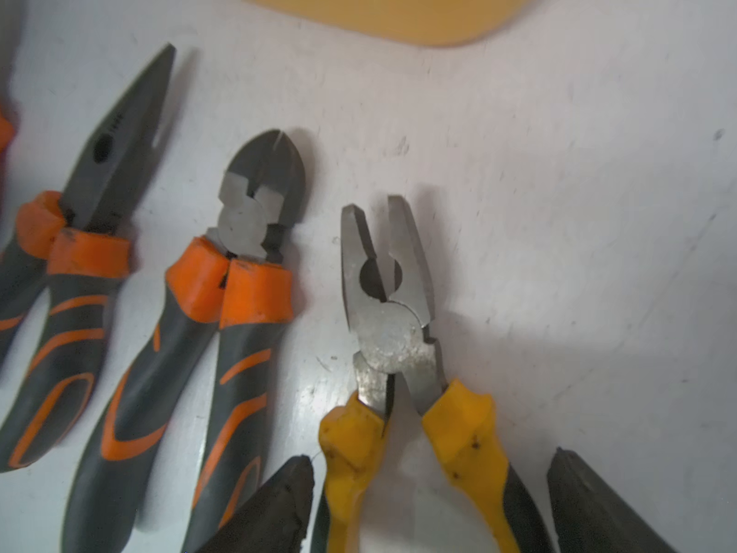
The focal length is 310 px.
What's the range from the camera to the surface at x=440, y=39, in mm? About 110 millimeters.
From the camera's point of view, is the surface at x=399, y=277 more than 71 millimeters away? Yes.
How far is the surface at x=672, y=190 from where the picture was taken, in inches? About 3.6 inches.
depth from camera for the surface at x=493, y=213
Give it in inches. About 4.1 inches.
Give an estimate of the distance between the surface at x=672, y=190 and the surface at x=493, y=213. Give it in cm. About 5.7 centimeters.
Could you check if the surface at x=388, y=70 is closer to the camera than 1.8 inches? No.
